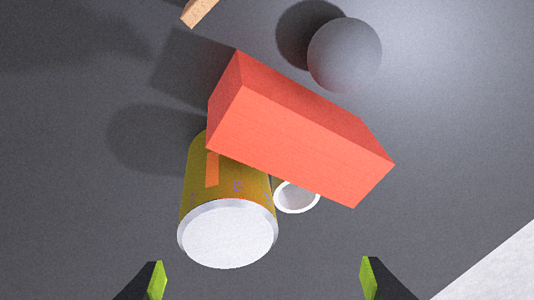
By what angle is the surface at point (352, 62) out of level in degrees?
11 deg

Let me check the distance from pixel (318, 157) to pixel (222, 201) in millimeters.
79 mm

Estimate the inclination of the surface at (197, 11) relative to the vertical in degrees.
90 deg

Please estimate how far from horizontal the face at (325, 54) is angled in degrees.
51 deg

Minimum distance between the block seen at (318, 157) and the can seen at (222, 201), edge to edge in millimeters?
7 mm

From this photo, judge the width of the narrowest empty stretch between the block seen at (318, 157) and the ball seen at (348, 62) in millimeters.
14 mm

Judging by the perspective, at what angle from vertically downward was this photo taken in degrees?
35 deg

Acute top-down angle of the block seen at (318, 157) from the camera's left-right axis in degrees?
32 deg

